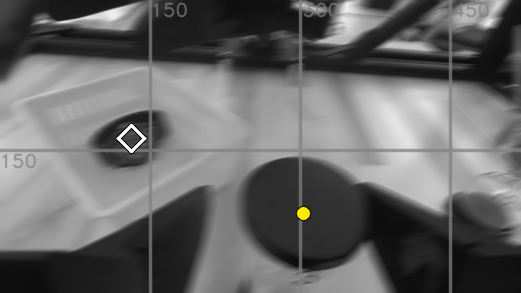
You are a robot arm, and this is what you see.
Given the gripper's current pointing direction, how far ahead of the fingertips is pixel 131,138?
4.5 inches
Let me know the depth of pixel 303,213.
3.4 inches
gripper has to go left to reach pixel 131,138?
yes
